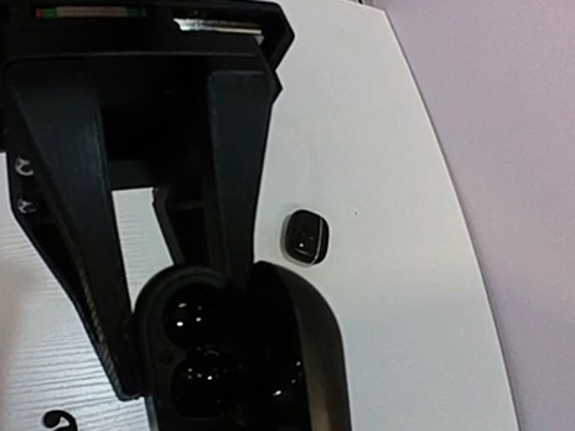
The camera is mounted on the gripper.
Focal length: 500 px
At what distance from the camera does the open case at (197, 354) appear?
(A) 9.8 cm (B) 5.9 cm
(A) 9.8 cm

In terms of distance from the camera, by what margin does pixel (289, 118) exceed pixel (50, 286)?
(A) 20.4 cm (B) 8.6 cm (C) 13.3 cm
(A) 20.4 cm

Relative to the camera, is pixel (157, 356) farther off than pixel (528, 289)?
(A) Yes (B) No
(B) No

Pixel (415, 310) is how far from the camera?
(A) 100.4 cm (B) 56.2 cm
(B) 56.2 cm

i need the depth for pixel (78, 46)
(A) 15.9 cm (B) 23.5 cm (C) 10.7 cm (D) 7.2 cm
(C) 10.7 cm

